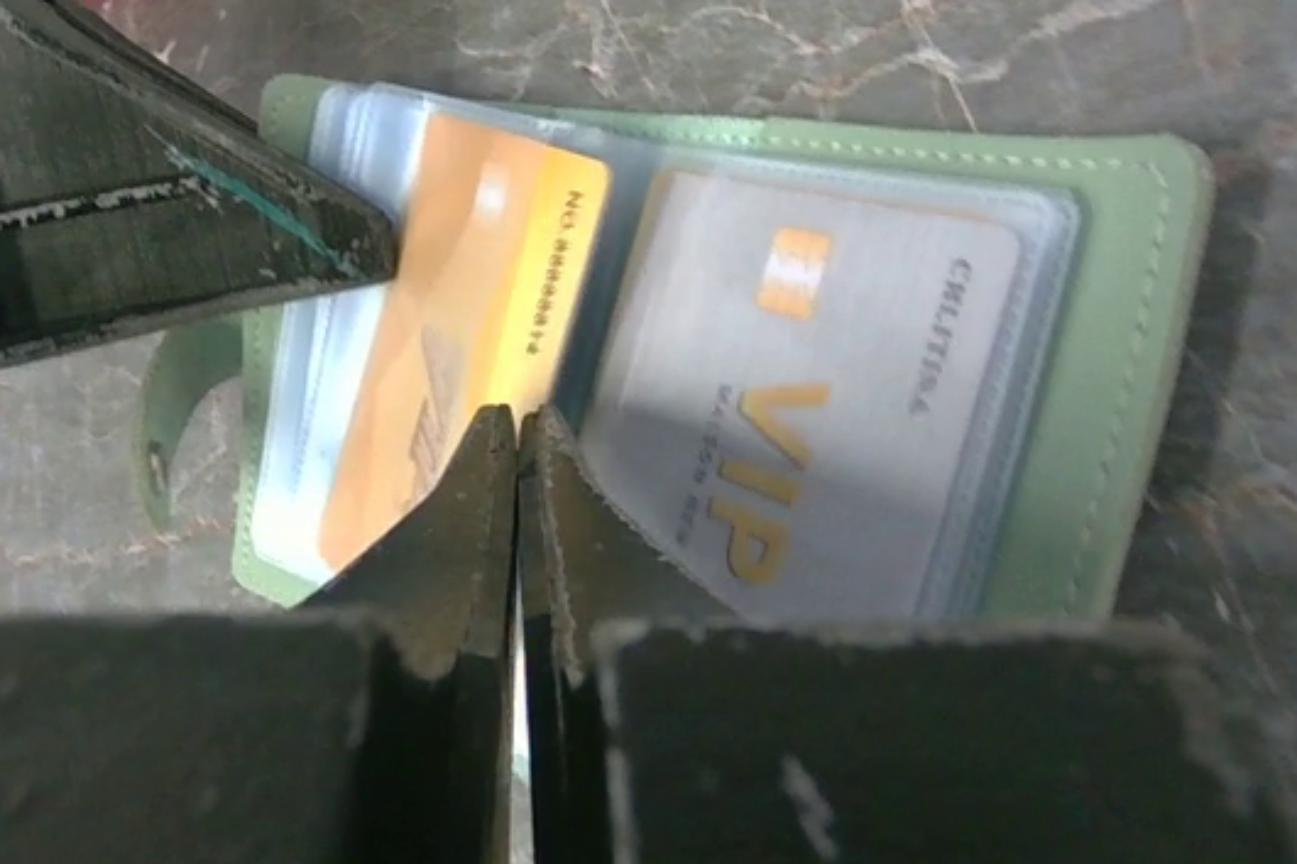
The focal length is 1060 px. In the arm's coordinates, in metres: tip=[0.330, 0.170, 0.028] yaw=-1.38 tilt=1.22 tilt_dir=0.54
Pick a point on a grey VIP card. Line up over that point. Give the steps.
Grey VIP card: pixel (813, 314)
Where the gripper would land: (614, 433)
Offset right in the picture ≈ 0.041 m
Offset up in the picture ≈ 0.012 m
Picture right, in the arm's axes = (cos(yaw), sin(yaw)) = (cos(-1.38), sin(-1.38)) = (0.190, -0.982)
Picture up, in the arm's axes = (-sin(yaw), cos(yaw)) = (0.982, 0.190)
Move = offset right × picture right + offset up × picture up = 0.041 × (0.190, -0.982) + 0.012 × (0.982, 0.190) = (0.020, -0.038) m
Goal = tip + move = (0.330, 0.170) + (0.020, -0.038) = (0.350, 0.132) m
Length of the move = √(0.020² + (-0.038)²) = 0.043 m
Lined up to begin with (within 0.02 m)? 0.043 ≥ 0.02, so no
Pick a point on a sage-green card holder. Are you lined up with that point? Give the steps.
Sage-green card holder: pixel (1136, 179)
Where the gripper would land: (614, 433)
Offset right in the picture ≈ 0.078 m
Offset up in the picture ≈ 0.023 m
Picture right, in the arm's axes = (cos(yaw), sin(yaw)) = (cos(-1.38), sin(-1.38)) = (0.190, -0.982)
Picture up, in the arm's axes = (-sin(yaw), cos(yaw)) = (0.982, 0.190)
Move = offset right × picture right + offset up × picture up = 0.078 × (0.190, -0.982) + 0.023 × (0.982, 0.190) = (0.037, -0.072) m
Goal = tip + move = (0.330, 0.170) + (0.037, -0.072) = (0.367, 0.098) m
Length of the move = √(0.037² + (-0.072)²) = 0.081 m
Lined up (within 0.02 m)? 0.081 ≥ 0.02, so no
